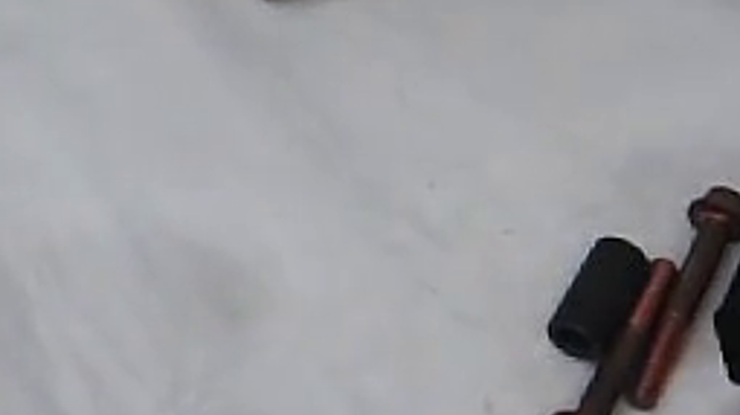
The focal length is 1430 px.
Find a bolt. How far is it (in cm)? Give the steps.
Pixel: (724, 216)
Opposite edges: (672, 379), (728, 189)
Apparent span = sqrt((728 - 672)^2 + (379 - 189)^2) = 198 px
Actual span: about 5.9 cm
Distance from the camera = focal length * actual span / apparent span = 1430 * 5.9 / 198 = 42.6 cm
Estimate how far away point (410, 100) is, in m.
0.440
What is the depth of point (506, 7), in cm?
46.1
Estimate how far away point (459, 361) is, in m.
0.408
